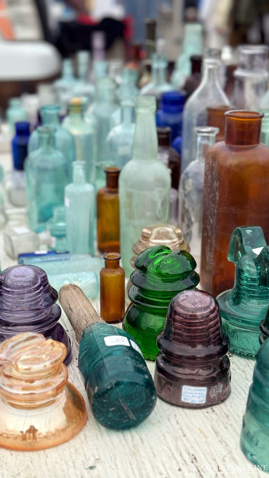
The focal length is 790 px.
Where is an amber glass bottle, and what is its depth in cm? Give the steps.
Location: (109, 213)
Opposite edges: (107, 251), (111, 166)
Apparent size = sqrt((111 - 107)^2 + (251 - 166)^2) = 85 px
Actual size ≈ 11.3 cm
Depth = focal length * actual size / apparent size = 790 * 11.3 / 85 = 105.0 cm
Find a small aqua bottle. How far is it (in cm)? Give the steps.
Location: (45, 180)
Opposite edges: (40, 231), (49, 128)
Apparent size = sqrt((49 - 40)^2 + (231 - 128)^2) = 103 px
Actual size ≈ 14.4 cm
Depth = focal length * actual size / apparent size = 790 * 14.4 / 103 = 110.4 cm
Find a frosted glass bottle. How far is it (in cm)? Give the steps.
Location: (142, 183)
Opposite edges: (127, 277), (152, 97)
Apparent size = sqrt((152 - 127)^2 + (277 - 97)^2) = 182 px
Actual size ≈ 21.9 cm
Depth = focal length * actual size / apparent size = 790 * 21.9 / 182 = 95.1 cm
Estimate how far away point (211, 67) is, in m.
1.10
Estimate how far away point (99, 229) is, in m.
1.06
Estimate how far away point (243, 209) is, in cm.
87.4
